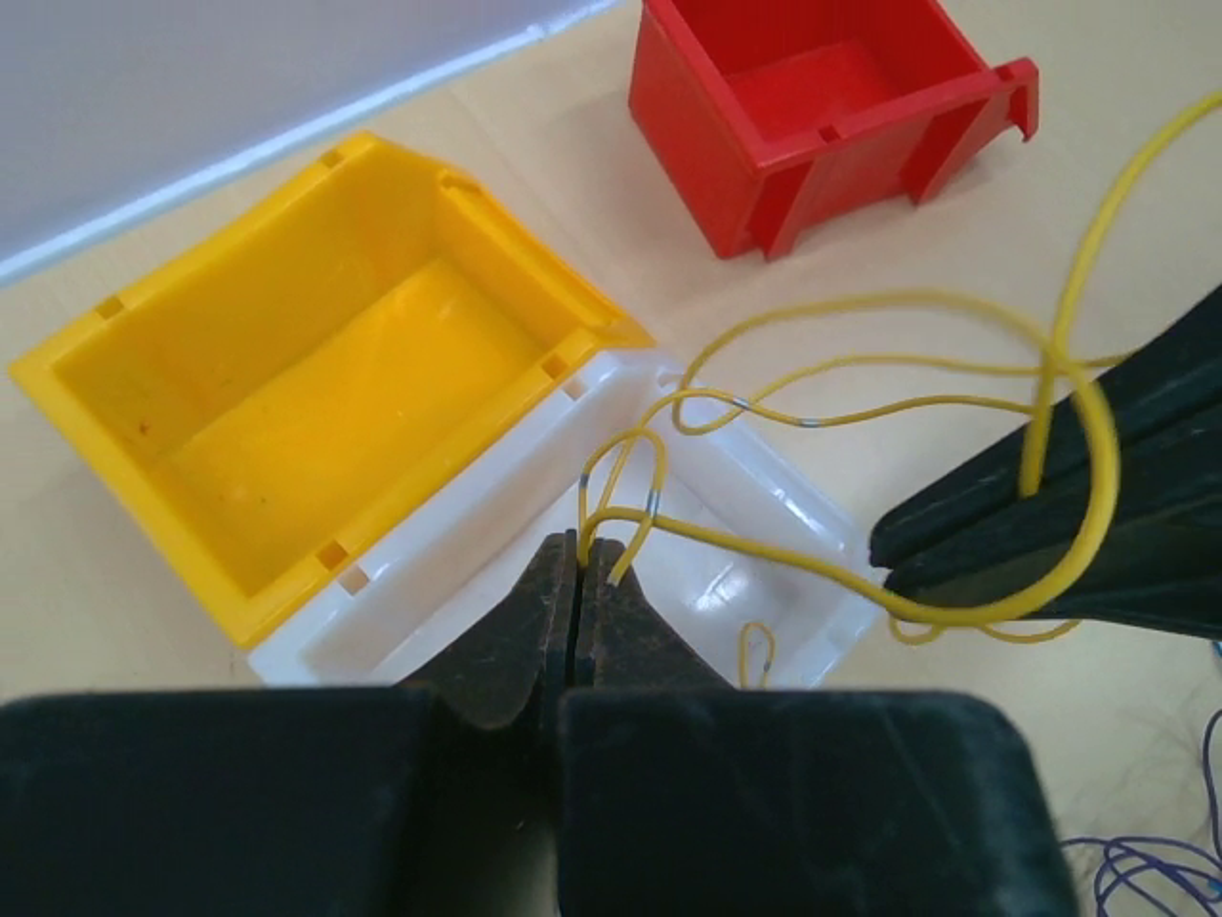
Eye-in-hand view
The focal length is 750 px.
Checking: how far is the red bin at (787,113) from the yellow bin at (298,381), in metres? Around 0.278 m
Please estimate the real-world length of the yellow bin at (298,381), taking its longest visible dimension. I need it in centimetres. Around 17.3 cm
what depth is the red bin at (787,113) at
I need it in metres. Around 0.387 m
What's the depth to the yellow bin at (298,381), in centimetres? Around 31.0 cm
